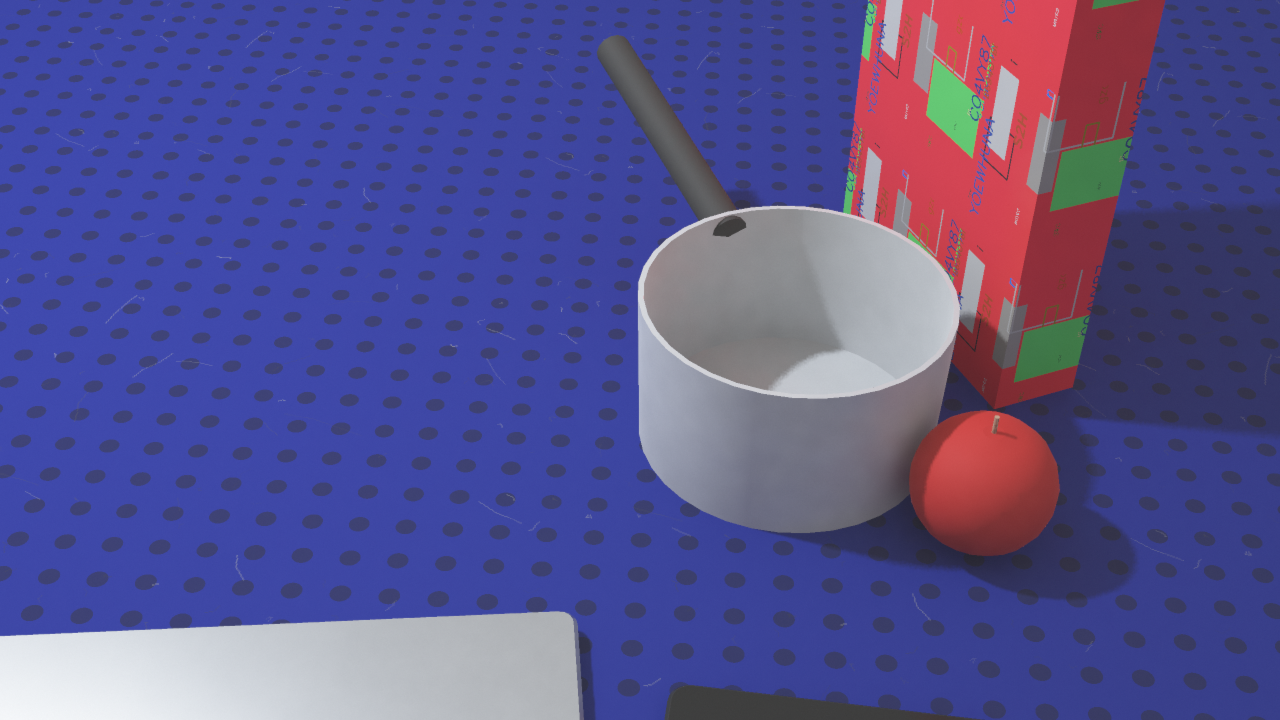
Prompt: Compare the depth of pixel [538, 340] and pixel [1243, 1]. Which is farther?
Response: pixel [1243, 1]

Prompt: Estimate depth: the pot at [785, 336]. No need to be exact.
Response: roughly 100 cm

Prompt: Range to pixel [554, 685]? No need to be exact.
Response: roughly 78 cm

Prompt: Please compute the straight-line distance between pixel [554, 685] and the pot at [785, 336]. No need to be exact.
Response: roughly 30 cm

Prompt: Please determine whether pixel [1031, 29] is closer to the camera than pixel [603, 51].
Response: yes

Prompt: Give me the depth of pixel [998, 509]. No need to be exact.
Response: roughly 82 cm

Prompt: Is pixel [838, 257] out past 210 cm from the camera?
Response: no

